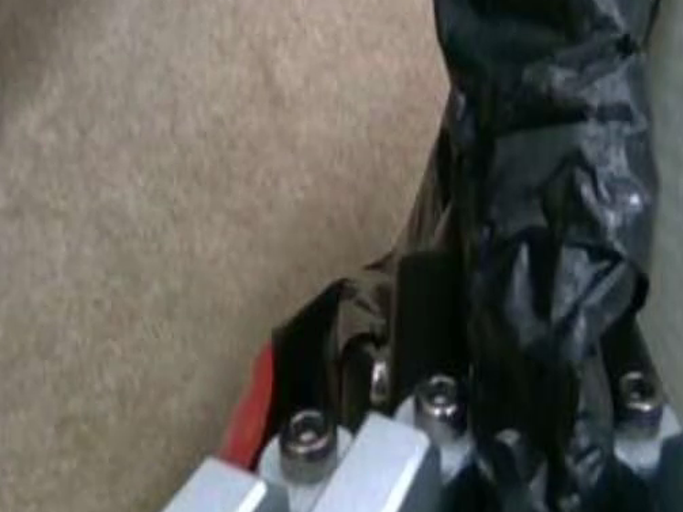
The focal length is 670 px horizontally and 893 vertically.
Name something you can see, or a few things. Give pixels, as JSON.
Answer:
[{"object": "crinkled black bag", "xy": [545, 90]}]

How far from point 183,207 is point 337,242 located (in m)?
0.095

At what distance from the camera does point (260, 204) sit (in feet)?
1.393

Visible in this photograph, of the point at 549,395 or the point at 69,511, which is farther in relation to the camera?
the point at 69,511

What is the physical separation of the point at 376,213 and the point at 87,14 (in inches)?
7.89

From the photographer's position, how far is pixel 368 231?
1.453ft

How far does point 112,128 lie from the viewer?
0.409 metres

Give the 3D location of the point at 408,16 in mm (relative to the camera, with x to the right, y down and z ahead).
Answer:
(53, -140, 514)

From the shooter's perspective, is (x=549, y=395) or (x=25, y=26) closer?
(x=549, y=395)

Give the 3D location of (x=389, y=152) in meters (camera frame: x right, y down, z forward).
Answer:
(0.035, -0.055, 0.468)

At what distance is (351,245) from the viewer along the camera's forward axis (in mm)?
436

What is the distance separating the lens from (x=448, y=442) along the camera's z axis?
0.096 meters

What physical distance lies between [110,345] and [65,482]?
0.055 meters

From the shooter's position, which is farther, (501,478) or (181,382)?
(181,382)

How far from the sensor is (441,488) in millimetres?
93

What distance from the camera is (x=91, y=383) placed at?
363 millimetres

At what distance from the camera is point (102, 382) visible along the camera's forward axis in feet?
1.197

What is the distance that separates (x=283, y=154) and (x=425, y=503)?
0.364m
